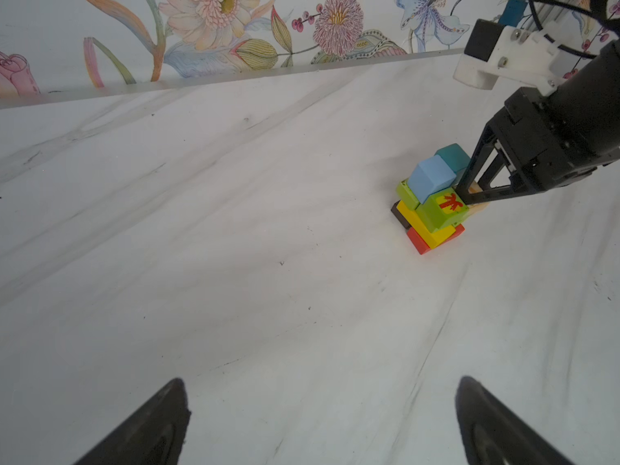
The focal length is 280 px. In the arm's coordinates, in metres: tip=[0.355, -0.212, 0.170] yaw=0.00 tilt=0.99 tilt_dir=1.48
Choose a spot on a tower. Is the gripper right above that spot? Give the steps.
Tower: pixel (431, 208)
Going straight down, the gripper lands at: (294, 402)
Gap right in the picture ≈ 0.126 m
Gap up in the picture ≈ 0.158 m
Picture right, in the arm's axes = (cos(yaw), sin(yaw)) = (cos(0.00), sin(0.00)) = (1.000, 0.000)
Picture up, in the arm's axes = (-sin(yaw), cos(yaw)) = (0.000, 1.000)
Move = gap right * picture right + gap up * picture up = 0.126 * (1.000, 0.000) + 0.158 * (0.000, 1.000) = (0.126, 0.158) m
Target = tip + move = (0.355, -0.212) + (0.126, 0.158) = (0.481, -0.054) m
Length of the move = sqrt(0.126^2 + 0.158^2) = 0.202 m
Lined up (within 0.02 m)? 0.202 >= 0.02, so no
